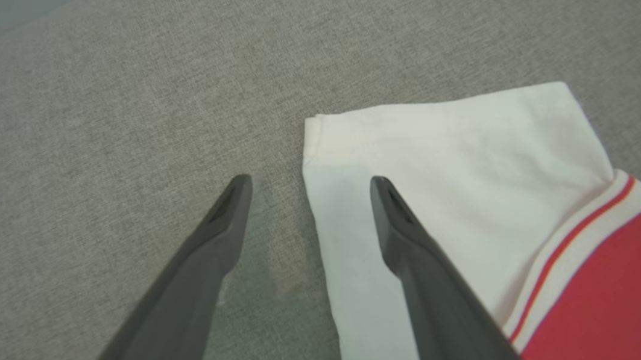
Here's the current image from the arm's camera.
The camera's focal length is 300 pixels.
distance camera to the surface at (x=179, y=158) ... 133 mm.
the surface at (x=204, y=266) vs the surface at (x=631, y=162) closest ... The surface at (x=204, y=266).
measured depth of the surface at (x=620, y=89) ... 154 mm.
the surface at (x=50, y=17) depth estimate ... 153 mm.
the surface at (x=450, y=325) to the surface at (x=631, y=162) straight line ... 158 mm.
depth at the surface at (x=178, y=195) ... 130 mm.
